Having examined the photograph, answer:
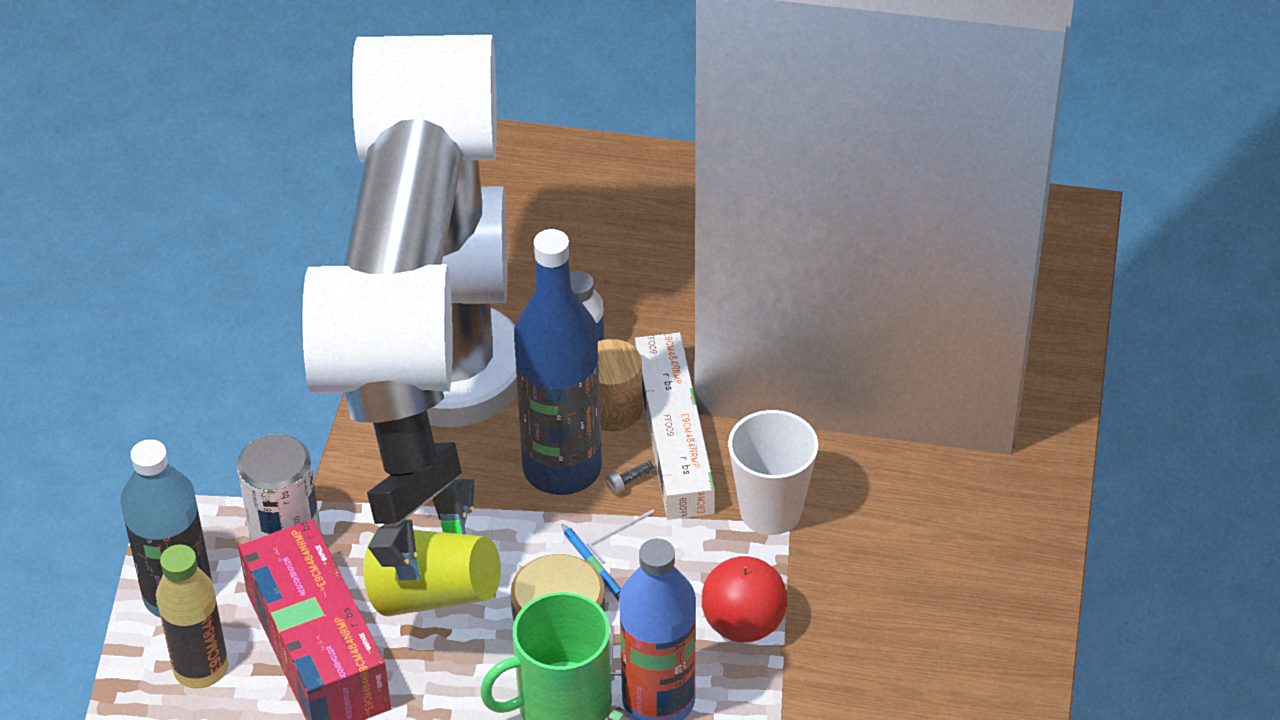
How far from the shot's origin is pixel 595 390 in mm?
2623

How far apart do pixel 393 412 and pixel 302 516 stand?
22.0 cm

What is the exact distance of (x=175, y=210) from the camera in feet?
13.203

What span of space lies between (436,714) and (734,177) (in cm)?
54.3

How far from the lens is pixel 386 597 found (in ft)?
8.181

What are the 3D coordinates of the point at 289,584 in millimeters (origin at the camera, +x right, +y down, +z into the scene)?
(-311, 199, 2539)

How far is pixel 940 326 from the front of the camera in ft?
8.580

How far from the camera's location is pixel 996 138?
2434 millimetres

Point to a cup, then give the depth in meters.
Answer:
(441, 572), 2.469 meters

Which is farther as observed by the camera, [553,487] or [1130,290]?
[1130,290]

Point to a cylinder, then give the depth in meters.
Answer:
(619, 384), 2.704 meters

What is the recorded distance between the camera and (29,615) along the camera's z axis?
3.543m

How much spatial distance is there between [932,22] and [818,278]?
328 mm

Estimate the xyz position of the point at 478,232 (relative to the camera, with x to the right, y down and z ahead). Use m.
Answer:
(-0.148, -0.117, 2.619)

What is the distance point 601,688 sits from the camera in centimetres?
248.5

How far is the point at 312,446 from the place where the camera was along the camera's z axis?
372.5cm

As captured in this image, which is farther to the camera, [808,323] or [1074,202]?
[1074,202]

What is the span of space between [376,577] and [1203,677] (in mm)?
1344

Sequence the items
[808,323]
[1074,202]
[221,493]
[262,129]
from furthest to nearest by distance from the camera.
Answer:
[262,129], [221,493], [1074,202], [808,323]
